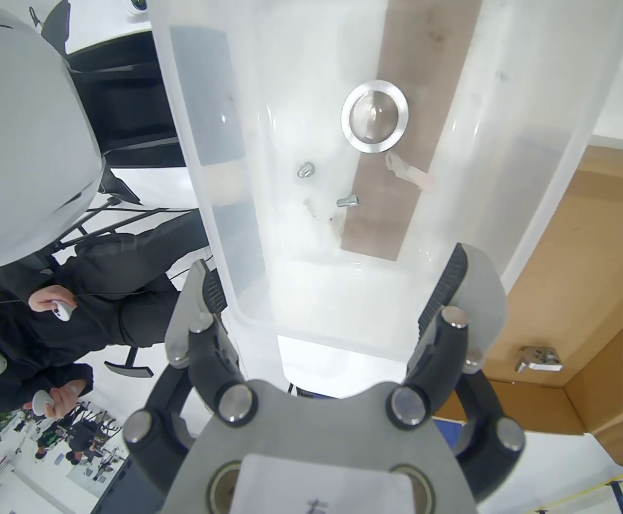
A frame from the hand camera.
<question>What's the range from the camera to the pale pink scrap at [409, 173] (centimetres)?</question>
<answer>It's 20.5 cm away.</answer>
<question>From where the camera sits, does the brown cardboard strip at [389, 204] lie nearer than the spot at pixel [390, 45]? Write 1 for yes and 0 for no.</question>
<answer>0</answer>
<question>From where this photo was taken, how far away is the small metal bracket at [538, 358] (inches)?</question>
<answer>It's roughly 10.5 in from the lens.</answer>
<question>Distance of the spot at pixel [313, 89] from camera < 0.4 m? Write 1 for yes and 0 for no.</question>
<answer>1</answer>
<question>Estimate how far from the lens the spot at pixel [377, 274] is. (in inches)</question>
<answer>10.6 in or so.</answer>
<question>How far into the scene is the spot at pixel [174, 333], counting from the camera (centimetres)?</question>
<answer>8.4 cm or so.</answer>
